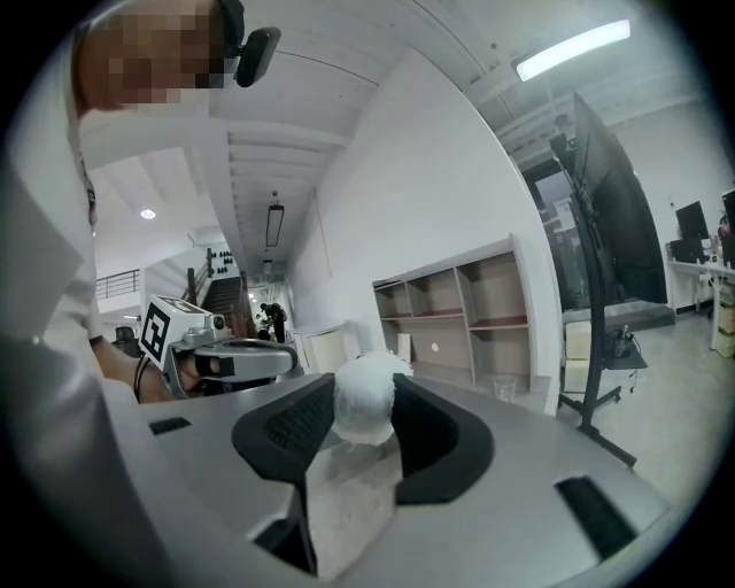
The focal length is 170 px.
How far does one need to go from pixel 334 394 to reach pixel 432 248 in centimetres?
96.4

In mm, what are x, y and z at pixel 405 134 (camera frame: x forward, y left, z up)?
(893, -244, 1008)

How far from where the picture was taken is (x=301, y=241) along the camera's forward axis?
3.158m

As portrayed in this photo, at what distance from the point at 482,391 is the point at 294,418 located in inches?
32.97

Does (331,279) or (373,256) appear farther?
(331,279)

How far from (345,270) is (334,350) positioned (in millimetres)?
832

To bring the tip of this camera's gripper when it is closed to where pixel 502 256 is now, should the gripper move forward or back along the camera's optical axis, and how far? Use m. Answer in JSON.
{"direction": "forward", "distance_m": 0.523}

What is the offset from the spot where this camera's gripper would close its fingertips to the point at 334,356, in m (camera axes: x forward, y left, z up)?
(1.435, 0.307, -0.572)

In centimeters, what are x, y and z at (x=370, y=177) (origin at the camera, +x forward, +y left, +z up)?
(126.4, -1.6, 91.2)

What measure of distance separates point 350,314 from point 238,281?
4851 millimetres

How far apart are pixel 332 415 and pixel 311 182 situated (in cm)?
269.5

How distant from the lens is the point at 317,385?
0.288ft

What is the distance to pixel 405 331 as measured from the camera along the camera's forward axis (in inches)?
47.39

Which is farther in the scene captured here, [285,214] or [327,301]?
[285,214]

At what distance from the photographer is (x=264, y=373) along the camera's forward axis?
0.151 m

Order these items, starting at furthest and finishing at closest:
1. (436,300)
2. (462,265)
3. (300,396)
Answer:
(436,300) > (462,265) > (300,396)

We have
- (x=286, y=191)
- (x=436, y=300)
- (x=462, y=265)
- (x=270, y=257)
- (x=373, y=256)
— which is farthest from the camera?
(x=270, y=257)

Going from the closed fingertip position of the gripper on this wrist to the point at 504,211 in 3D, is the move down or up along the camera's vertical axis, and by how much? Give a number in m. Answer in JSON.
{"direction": "up", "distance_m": 0.383}

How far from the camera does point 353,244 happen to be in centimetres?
163.3

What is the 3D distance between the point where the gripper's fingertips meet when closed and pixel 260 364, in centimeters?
11.2

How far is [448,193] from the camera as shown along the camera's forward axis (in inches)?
30.80

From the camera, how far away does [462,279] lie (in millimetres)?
722

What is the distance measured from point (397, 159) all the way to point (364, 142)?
0.514 meters

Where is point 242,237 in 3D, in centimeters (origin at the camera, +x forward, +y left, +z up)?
(293.3, 249.5, 104.6)

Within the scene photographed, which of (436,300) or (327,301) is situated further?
(327,301)

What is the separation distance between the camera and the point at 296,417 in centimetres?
6.4

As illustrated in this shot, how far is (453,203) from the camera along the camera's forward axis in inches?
30.64
